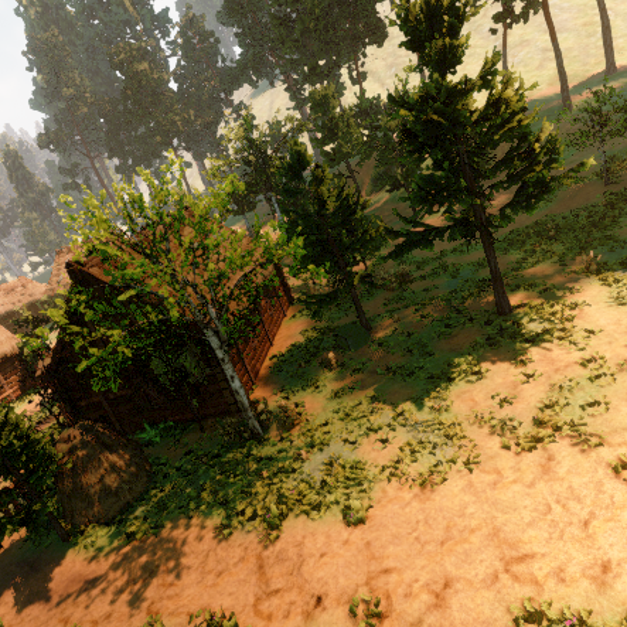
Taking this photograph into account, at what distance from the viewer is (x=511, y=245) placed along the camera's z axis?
2612 cm

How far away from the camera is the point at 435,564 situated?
1033cm

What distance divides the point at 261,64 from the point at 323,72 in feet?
38.1

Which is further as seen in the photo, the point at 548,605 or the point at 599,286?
the point at 599,286

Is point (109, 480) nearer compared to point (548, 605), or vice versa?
point (548, 605)

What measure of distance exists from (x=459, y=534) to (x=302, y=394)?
905cm

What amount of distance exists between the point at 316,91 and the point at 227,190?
3945 centimetres

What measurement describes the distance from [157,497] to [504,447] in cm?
1146

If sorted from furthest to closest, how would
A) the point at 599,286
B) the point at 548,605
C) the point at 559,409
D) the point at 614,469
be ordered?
the point at 599,286 > the point at 559,409 > the point at 614,469 > the point at 548,605

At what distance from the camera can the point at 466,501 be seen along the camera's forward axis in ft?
37.9

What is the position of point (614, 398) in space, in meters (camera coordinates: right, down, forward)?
(8.02, 2.27, 12.66)

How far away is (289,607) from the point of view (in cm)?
1088

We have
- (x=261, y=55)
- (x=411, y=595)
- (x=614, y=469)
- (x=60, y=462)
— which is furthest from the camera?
(x=261, y=55)

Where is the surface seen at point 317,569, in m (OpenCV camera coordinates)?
(0.07, 6.29, 11.18)

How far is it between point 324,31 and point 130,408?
200 ft

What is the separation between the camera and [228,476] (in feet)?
50.3

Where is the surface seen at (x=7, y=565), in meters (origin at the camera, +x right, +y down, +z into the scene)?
(-10.20, 8.38, 14.51)

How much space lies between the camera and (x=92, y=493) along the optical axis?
49.7 feet

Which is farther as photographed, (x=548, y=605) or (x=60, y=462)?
(x=60, y=462)

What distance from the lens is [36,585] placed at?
44.2 ft

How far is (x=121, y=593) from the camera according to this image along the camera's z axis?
12.6 m

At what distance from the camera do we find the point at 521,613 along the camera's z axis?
8.87m

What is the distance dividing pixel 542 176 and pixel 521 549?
11.3 meters
